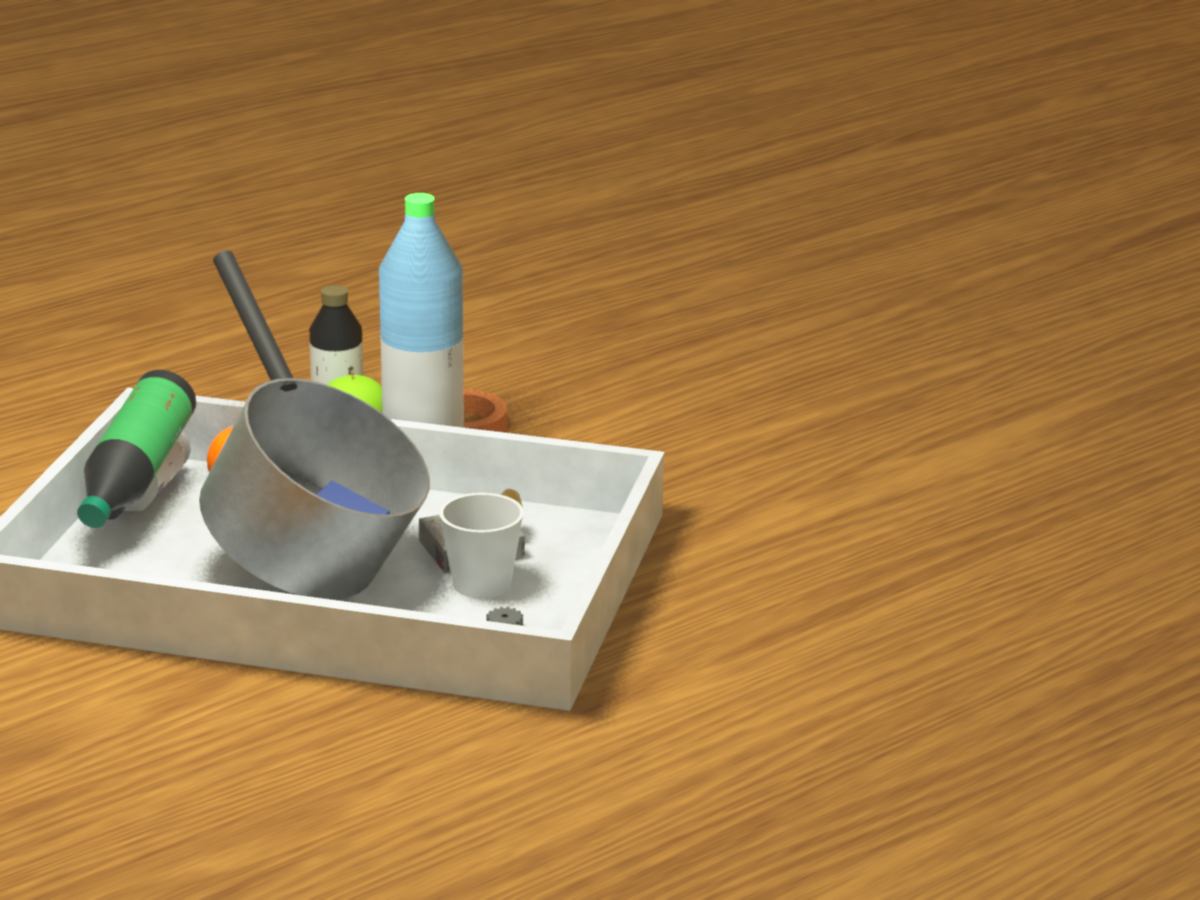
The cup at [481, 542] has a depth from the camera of 8.0 ft.
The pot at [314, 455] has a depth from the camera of 8.4 ft.
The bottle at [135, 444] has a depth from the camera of 8.3 ft.
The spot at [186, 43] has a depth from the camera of 13.6 ft.
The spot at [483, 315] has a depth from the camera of 10.3 ft.
